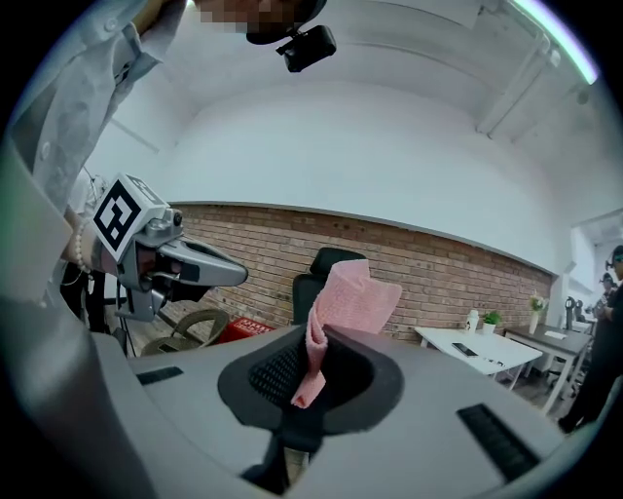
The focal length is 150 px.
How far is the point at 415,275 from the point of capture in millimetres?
1008

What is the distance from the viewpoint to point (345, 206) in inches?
40.84

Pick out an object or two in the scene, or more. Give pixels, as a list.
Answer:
- cloth [345,302]

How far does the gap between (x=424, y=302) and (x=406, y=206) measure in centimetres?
76.5

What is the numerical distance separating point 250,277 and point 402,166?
1.60 metres

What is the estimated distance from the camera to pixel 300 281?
964 mm

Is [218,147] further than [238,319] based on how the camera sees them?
Yes

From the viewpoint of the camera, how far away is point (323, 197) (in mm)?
1071

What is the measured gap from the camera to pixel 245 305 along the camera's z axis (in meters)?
1.15

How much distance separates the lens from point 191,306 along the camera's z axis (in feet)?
3.98

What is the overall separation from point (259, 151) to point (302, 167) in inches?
19.41

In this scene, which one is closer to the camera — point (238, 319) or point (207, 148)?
point (238, 319)

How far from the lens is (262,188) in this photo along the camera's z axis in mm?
1168

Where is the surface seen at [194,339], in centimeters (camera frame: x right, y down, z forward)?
(-124.8, 97.3, 112.0)

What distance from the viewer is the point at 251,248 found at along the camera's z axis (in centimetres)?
125.5

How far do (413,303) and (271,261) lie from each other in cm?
119.3

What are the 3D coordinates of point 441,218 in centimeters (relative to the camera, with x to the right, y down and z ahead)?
(98.7, -21.2, 92.0)
